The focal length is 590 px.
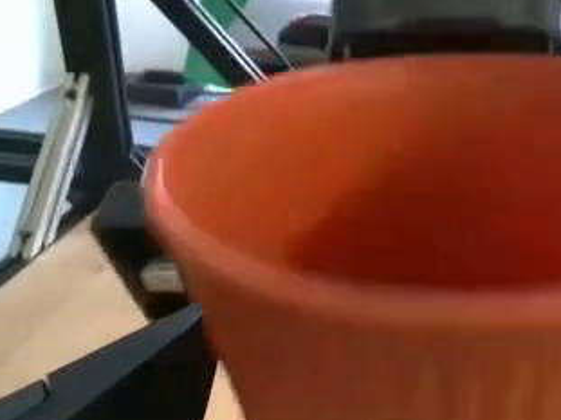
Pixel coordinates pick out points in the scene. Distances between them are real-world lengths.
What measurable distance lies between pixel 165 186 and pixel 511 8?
0.274ft

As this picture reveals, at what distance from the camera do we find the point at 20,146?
0.596 metres

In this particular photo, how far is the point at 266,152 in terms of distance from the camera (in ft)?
0.293

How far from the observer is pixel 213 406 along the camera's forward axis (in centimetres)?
32.3

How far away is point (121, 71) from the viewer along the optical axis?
1.640ft

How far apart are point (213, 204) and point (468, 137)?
0.044m

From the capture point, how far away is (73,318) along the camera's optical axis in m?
0.395

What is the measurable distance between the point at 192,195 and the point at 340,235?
35mm

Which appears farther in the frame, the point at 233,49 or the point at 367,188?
the point at 233,49

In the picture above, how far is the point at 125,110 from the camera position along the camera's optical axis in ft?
1.688

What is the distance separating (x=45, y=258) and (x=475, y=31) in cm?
40.6

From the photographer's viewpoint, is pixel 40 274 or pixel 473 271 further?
pixel 40 274

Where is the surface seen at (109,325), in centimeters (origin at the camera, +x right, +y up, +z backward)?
(-10.4, -7.2, -38.8)

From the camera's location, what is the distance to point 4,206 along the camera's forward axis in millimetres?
534

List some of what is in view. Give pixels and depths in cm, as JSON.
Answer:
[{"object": "cup", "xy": [464, 267], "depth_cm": 10.5}]

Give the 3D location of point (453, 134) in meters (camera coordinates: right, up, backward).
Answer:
(0.029, 0.013, -0.096)

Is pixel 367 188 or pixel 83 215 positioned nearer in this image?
pixel 367 188

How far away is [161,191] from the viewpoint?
0.220 feet
